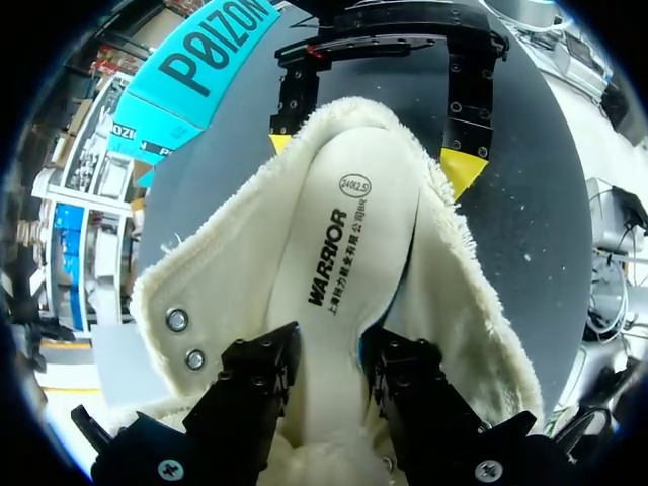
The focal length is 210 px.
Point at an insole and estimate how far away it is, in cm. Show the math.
Position in the image: (351, 227)
Endpoints: (279, 270), (391, 300)
Span in the image = sqrt((391 - 279)^2 + (300 - 270)^2) = 116 px
Physical span: about 5.7 cm
Distance = focal length * physical span / span in the image = 210 * 5.7 / 116 = 10.3 cm
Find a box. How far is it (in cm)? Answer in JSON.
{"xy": [183, 98], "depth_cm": 18.8}
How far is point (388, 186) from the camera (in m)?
0.095
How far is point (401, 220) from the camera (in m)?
0.093
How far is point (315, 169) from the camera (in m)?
0.101
